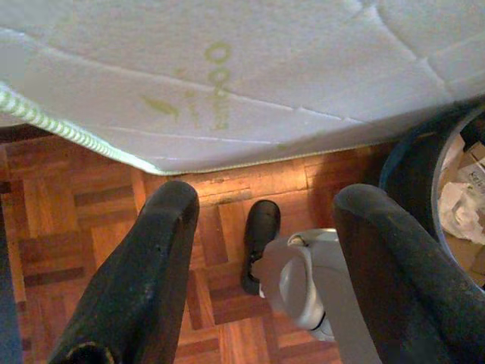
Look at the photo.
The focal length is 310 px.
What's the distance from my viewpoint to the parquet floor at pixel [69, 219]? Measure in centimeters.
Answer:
64.4
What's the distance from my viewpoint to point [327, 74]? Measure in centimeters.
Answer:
23.9
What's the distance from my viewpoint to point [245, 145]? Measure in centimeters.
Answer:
45.3
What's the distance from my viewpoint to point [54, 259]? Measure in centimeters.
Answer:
63.8
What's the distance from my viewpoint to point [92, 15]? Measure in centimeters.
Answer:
13.0
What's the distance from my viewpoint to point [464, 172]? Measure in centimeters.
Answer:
53.7
